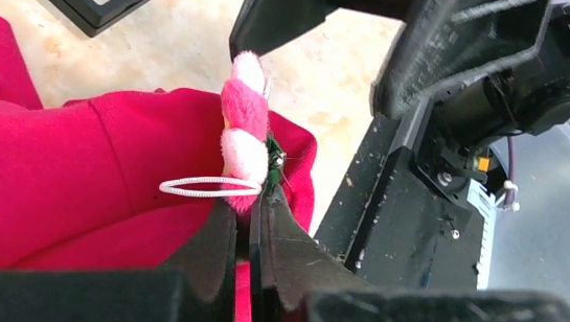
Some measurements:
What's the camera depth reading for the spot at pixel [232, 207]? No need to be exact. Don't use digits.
Twelve centimetres.
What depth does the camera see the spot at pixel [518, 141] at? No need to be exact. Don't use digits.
Sixty centimetres.
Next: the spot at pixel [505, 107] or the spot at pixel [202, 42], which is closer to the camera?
The spot at pixel [202, 42].
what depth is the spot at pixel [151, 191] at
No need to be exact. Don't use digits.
Seventeen centimetres.
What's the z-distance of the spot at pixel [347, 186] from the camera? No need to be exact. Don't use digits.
Thirty-seven centimetres.
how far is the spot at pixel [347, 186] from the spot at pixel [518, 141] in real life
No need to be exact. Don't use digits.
Thirty-four centimetres.
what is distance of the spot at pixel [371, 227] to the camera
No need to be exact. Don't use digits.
Thirty-six centimetres.
